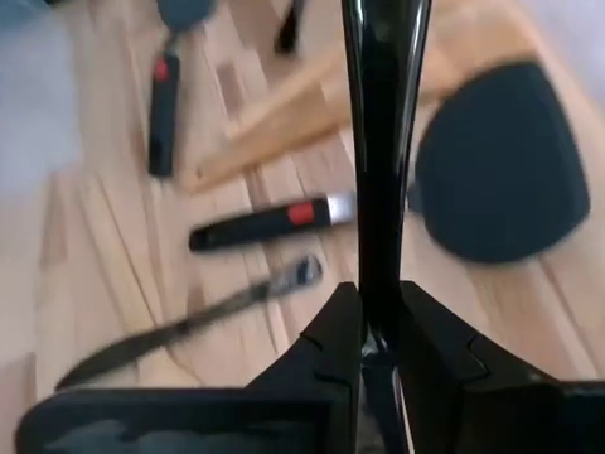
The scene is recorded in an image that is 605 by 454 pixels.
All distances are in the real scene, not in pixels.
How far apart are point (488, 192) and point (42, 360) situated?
0.38 m

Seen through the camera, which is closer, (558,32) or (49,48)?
(558,32)

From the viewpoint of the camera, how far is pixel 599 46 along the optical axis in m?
0.28

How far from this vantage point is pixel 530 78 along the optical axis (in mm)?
233

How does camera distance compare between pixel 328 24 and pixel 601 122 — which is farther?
pixel 328 24

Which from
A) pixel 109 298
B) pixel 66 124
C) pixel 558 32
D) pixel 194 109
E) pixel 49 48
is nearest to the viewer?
pixel 558 32

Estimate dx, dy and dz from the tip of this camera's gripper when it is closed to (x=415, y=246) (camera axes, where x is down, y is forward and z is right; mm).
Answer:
(-5, 171, 58)

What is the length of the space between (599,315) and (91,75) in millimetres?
525

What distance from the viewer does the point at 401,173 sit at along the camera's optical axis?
8.4cm

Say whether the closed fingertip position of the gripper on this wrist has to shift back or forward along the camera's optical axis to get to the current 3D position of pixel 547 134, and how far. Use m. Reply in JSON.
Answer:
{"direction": "forward", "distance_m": 0.108}

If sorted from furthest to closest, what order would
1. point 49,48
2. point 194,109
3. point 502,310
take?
point 49,48, point 194,109, point 502,310

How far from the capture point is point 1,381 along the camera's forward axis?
14.66 inches

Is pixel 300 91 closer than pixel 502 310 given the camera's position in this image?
No

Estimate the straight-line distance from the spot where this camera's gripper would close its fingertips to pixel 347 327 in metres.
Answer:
0.03

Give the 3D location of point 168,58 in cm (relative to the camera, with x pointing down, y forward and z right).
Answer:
(-15.8, 39.5, -12.5)

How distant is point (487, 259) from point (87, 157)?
15.32 inches

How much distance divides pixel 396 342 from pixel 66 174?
0.43 m

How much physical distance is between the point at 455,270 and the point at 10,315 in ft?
1.28

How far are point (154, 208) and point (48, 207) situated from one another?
128 mm

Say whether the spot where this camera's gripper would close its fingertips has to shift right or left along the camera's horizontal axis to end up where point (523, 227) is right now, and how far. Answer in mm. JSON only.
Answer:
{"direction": "right", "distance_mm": 103}

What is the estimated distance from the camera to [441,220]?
26.1 cm

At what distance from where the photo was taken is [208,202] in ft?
1.17

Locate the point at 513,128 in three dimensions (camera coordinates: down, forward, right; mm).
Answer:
(-59, 233, 127)

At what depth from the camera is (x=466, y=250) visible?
0.803 ft

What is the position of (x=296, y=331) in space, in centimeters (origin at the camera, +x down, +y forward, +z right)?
(7.4, 29.1, -0.3)

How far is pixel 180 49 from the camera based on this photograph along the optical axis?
1.421ft

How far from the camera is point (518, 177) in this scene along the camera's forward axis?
22.3cm
